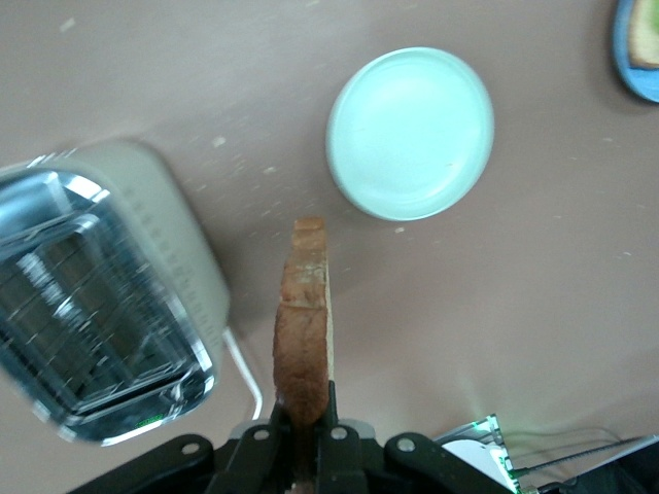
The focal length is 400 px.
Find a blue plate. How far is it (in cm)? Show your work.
Position in the image: (410, 129)
Edge pixels: (410, 48), (410, 219)
Apparent size = 219 − 48 = 171 px
Physical size ≈ 19.8 cm
Depth = focal length × physical size / apparent size = 400 × 19.8 / 171 = 46.3 cm
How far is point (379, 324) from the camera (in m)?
0.582
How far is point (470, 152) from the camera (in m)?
0.502
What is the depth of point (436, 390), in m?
0.647
